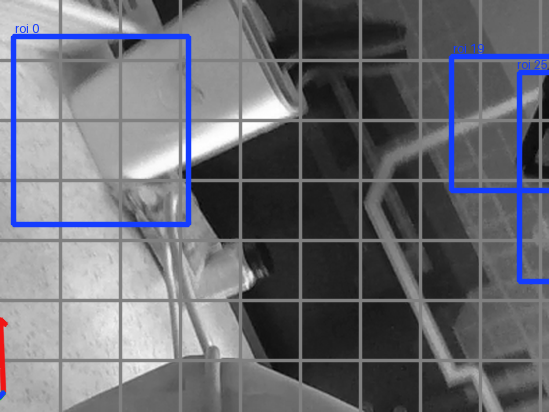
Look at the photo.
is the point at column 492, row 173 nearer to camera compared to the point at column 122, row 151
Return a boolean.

false

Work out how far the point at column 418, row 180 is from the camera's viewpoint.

0.679 m

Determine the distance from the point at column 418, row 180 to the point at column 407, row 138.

0.052 m

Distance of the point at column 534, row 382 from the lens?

0.687 m

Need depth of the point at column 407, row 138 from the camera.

0.675 m

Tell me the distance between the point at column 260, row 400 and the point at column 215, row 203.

0.673 m

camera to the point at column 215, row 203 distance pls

0.743 m

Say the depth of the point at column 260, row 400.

0.076 m

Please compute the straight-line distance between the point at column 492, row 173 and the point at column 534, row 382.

0.256 m

